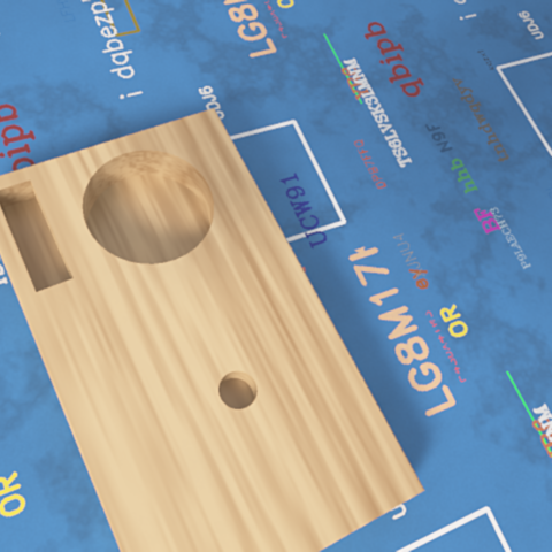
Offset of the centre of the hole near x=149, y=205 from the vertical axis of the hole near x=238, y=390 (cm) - 7 cm
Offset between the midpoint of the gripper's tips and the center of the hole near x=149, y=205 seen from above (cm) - 9 cm
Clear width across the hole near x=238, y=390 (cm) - 1 cm
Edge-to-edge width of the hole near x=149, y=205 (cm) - 4 cm
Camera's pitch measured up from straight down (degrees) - 25°
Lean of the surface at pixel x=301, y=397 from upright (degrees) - 90°
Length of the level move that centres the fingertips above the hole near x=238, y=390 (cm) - 3 cm
